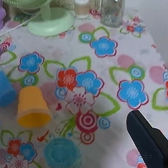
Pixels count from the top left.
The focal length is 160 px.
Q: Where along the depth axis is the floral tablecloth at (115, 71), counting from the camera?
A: 415 millimeters.
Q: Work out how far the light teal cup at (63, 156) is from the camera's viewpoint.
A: 223 millimeters.
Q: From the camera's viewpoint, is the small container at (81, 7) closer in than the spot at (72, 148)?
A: No.
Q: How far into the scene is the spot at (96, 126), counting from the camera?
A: 331 millimeters.
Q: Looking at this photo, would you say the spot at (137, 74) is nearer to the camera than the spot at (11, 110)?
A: No.
